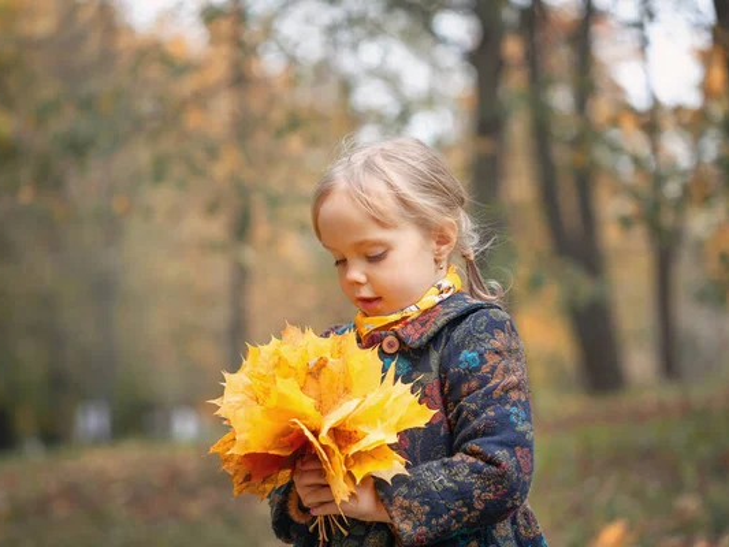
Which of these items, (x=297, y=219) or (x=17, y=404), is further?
(x=17, y=404)

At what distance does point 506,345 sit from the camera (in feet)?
6.68

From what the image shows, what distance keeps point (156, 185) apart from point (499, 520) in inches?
262

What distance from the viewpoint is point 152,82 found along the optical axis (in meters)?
8.72

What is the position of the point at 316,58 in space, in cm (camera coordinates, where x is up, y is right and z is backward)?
(198, -44, -857)

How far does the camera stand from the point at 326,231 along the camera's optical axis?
209cm

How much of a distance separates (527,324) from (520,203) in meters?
4.54

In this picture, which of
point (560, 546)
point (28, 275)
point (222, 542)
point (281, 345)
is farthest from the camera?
point (28, 275)

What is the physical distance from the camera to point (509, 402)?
1.95 meters

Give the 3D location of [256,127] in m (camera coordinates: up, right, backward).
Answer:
(1.42, -1.05, -9.05)

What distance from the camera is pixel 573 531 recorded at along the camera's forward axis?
562 cm

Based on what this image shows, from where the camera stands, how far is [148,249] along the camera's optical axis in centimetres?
2277

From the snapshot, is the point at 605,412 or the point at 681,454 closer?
the point at 681,454

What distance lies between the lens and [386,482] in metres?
1.93

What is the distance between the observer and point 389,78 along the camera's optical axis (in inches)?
357

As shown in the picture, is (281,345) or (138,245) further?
(138,245)

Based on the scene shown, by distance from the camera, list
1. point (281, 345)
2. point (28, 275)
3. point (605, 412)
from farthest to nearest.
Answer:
point (28, 275)
point (605, 412)
point (281, 345)

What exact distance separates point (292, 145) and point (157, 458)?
14.5ft

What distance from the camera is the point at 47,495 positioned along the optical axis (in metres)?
9.98

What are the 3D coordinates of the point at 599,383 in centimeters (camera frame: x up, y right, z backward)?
(-165, 354, -1396)

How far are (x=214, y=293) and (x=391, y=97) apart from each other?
16805mm

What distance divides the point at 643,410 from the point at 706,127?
17.5 feet

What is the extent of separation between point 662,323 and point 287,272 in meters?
9.13
